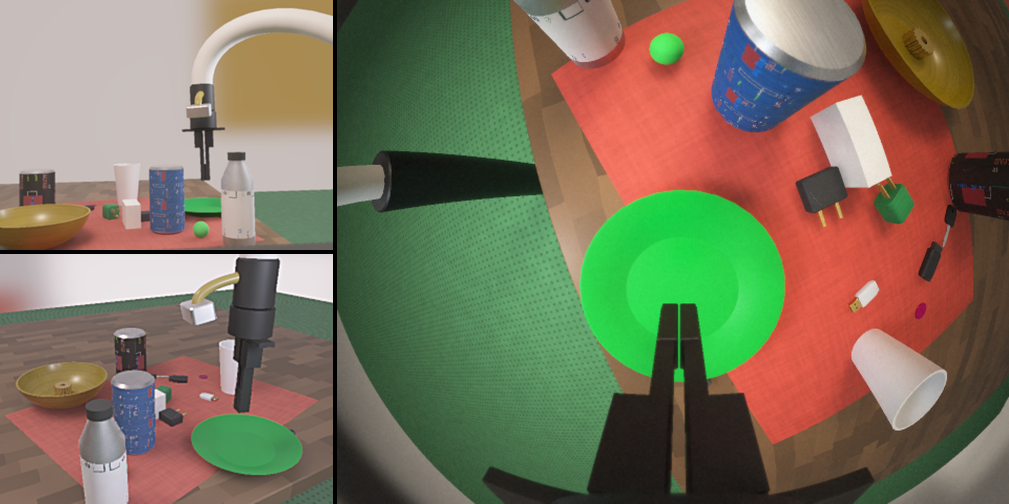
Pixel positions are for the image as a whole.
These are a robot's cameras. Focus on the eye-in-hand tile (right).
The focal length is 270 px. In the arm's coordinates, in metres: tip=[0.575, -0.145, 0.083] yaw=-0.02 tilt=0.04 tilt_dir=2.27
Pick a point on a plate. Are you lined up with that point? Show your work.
Plate: pixel (678, 269)
Going straight down, the gripper lands at: (681, 278)
Offset right in the image ≈ -0.001 m
Offset up in the image ≈ 0.008 m
Image right, in the arm's axes = (cos(yaw), sin(yaw)) = (cos(-0.02), sin(-0.02)) = (1.000, -0.020)
Image up, in the arm's axes = (-sin(yaw), cos(yaw)) = (0.020, 1.000)
Move = offset right × image right + offset up × image up = -0.001 × (1.000, -0.020) + 0.008 × (0.020, 1.000) = (-0.001, 0.008) m
New position = tip + move = (0.575, -0.145) + (-0.001, 0.008) = (0.574, -0.137) m
Distance to move = √((-0.001)² + 0.008²) = 0.008 m
Lined up (within 0.02 m)? 0.008 < 0.02, so yes
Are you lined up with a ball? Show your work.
Ball: pixel (667, 48)
Going straight down, the gripper lands at: (681, 278)
Offset right in the image ≈ -0.009 m
Offset up in the image ≈ 0.186 m
Image right, in the arm's axes = (cos(yaw), sin(yaw)) = (cos(-0.02), sin(-0.02)) = (1.000, -0.020)
Image up, in the arm's axes = (-sin(yaw), cos(yaw)) = (0.020, 1.000)
Move = offset right × image right + offset up × image up = -0.009 × (1.000, -0.020) + 0.186 × (0.020, 1.000) = (-0.005, 0.186) m
New position = tip + move = (0.575, -0.145) + (-0.005, 0.186) = (0.570, 0.041) m
Distance to move = √((-0.005)² + 0.186²) = 0.186 m
Lined up (within 0.02 m)? 0.186 ≥ 0.02, so no
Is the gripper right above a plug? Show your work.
Plug: pixel (822, 191)
Going straight down, the gripper lands at: (681, 278)
Offset right in the image ≈ 0.115 m
Offset up in the image ≈ 0.076 m
Image right, in the arm's axes = (cos(yaw), sin(yaw)) = (cos(-0.02), sin(-0.02)) = (1.000, -0.020)
Image up, in the arm's axes = (-sin(yaw), cos(yaw)) = (0.020, 1.000)
Move = offset right × image right + offset up × image up = 0.115 × (1.000, -0.020) + 0.076 × (0.020, 1.000) = (0.117, 0.074) m
New position = tip + move = (0.575, -0.145) + (0.117, 0.074) = (0.692, -0.071) m
Distance to move = √(0.117² + 0.074²) = 0.138 m
Lined up (within 0.02 m)? 0.138 ≥ 0.02, so no
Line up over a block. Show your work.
Block: pixel (853, 143)
Going straight down, the gripper lands at: (681, 278)
Offset right in the image ≈ 0.128 m
Offset up in the image ≈ 0.114 m
Image right, in the arm's axes = (cos(yaw), sin(yaw)) = (cos(-0.02), sin(-0.02)) = (1.000, -0.020)
Image up, in the arm's axes = (-sin(yaw), cos(yaw)) = (0.020, 1.000)
Move = offset right × image right + offset up × image up = 0.128 × (1.000, -0.020) + 0.114 × (0.020, 1.000) = (0.130, 0.111) m
New position = tip + move = (0.575, -0.145) + (0.130, 0.111) = (0.705, -0.034) m
Distance to move = √(0.130² + 0.111²) = 0.171 m
Lined up to begin with (within 0.02 m)? 0.171 ≥ 0.02, so no
